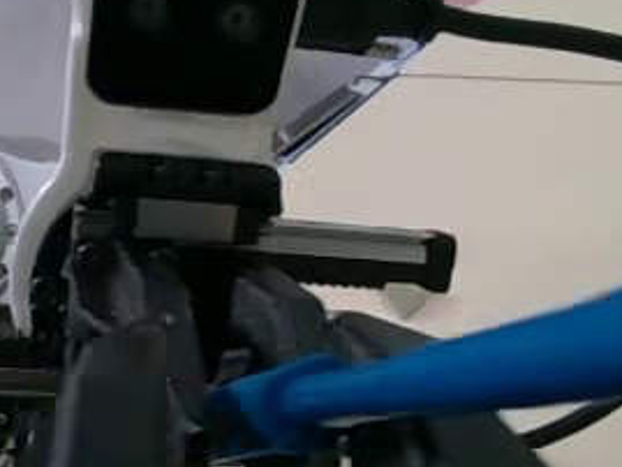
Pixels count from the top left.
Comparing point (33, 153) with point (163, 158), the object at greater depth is point (33, 153).
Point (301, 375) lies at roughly 3 inches from the camera.
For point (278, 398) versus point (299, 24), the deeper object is point (299, 24).
